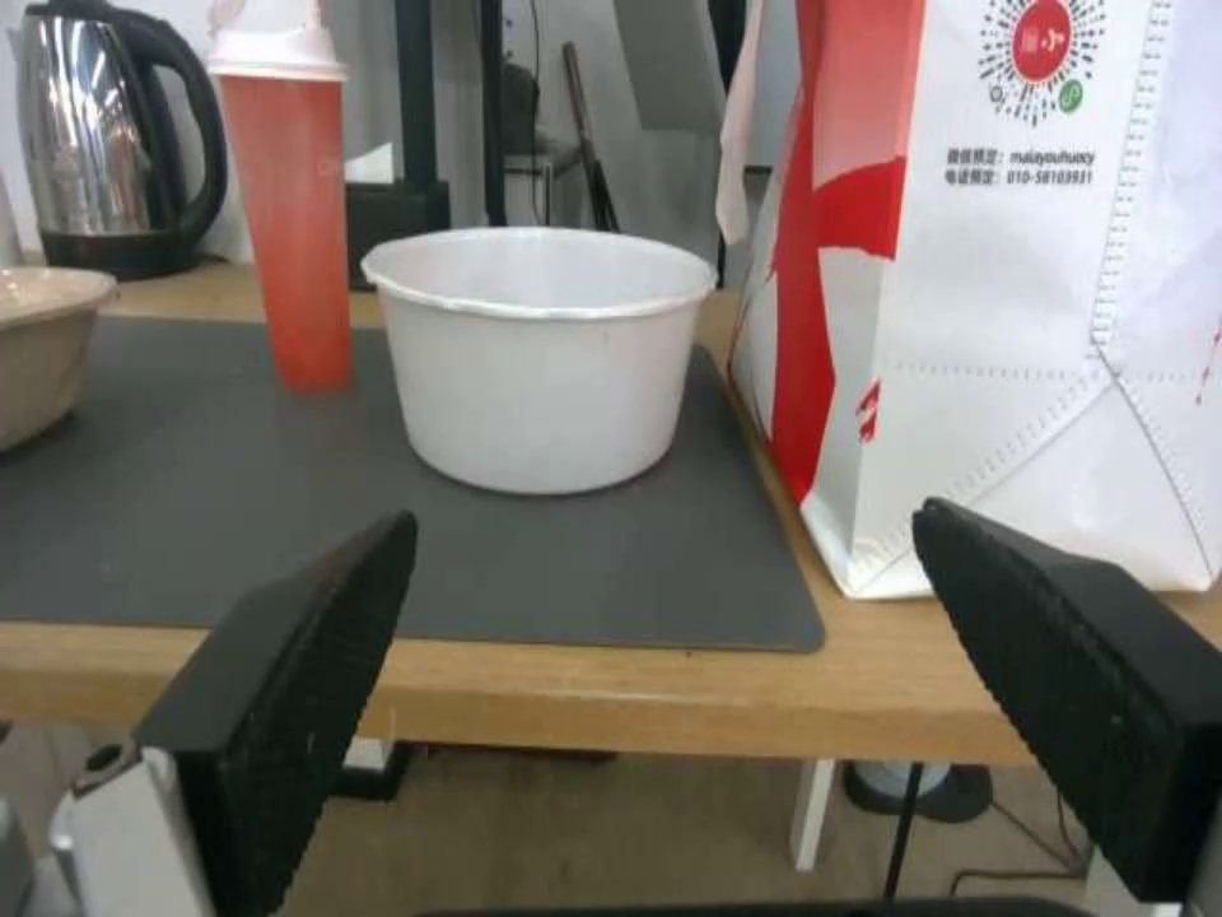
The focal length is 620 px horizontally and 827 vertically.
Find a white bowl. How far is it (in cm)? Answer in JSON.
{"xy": [541, 358], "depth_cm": 32.7}
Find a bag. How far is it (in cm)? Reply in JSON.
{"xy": [1017, 292], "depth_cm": 26.2}
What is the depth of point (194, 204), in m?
0.78
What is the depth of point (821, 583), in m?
0.32
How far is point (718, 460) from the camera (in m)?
0.42
